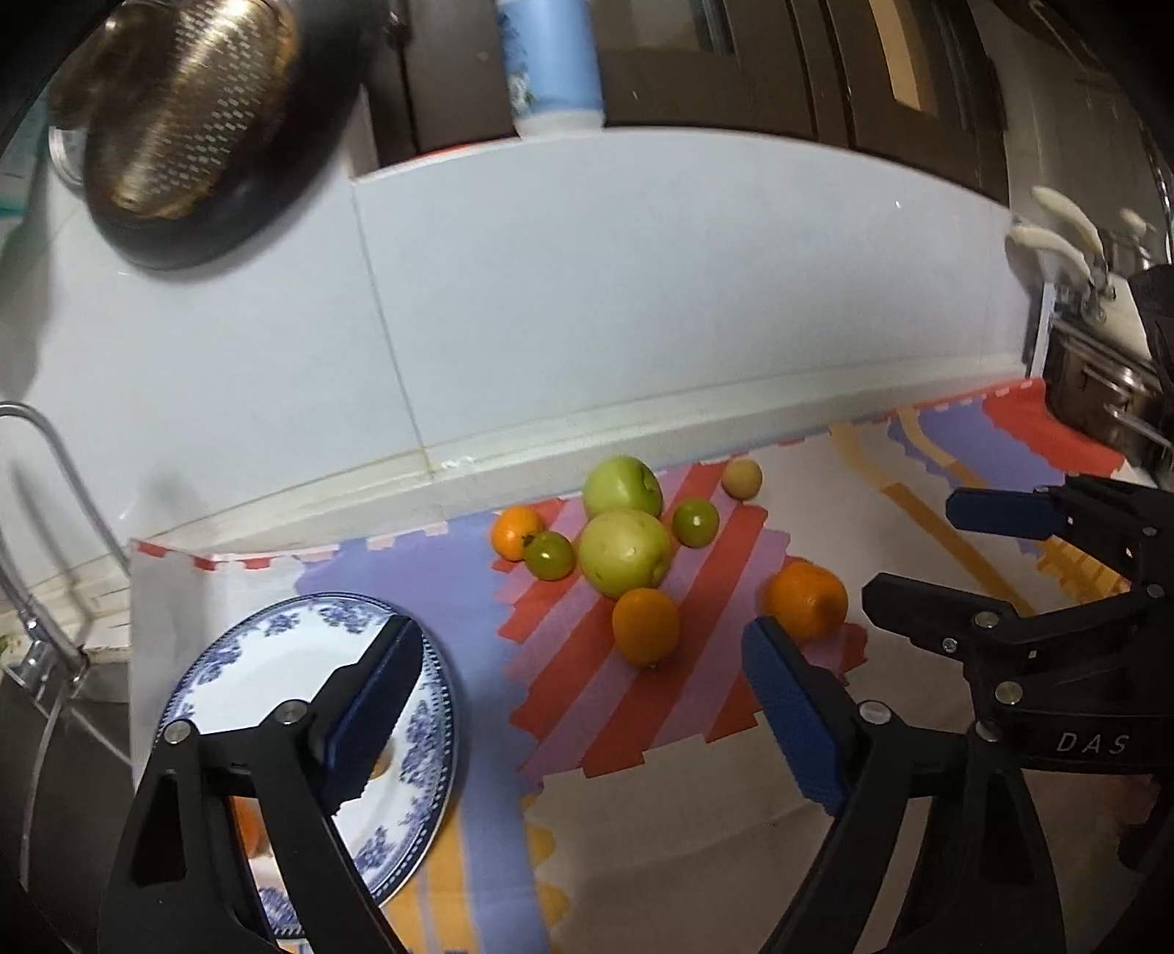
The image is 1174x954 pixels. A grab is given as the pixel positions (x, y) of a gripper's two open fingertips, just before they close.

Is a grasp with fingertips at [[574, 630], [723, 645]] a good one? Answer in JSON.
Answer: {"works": true}

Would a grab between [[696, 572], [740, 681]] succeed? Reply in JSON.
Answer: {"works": false, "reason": "misses"}

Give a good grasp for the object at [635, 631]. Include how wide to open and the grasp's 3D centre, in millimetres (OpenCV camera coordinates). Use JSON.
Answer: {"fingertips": [[594, 643], [701, 636]], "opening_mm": 53, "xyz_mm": [32, 69, 211]}

